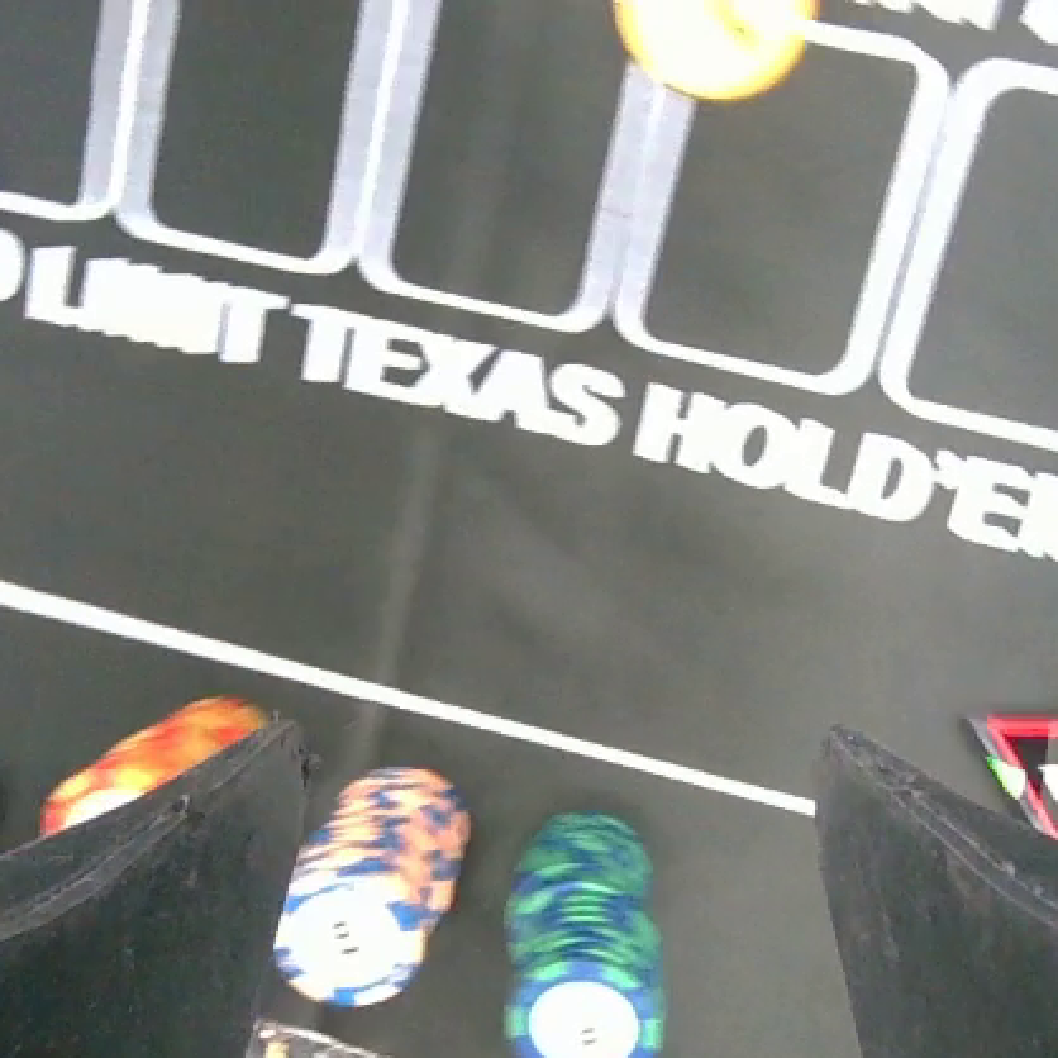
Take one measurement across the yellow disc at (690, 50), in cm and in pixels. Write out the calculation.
Actual size ≈ 4.8 cm
Opposite edges: (628, 50), (801, 50)
Size in pixels = 801 - 628 = 173 px
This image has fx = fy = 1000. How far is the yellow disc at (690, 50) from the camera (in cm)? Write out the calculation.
Distance = focal length · actual size / size in pixels = 1000 · 4.8 / 173 = 27.7 cm
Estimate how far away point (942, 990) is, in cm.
9.9
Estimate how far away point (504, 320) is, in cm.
29.7
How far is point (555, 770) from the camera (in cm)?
32.2
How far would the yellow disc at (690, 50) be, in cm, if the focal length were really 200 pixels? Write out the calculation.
Distance = focal length · actual size / size in pixels = 200 · 4.8 / 173 = 5.5 cm
